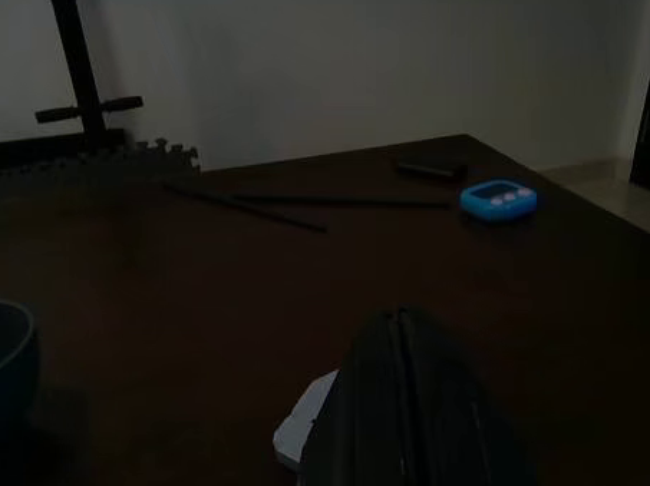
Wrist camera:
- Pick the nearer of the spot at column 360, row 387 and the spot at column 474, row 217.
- the spot at column 360, row 387
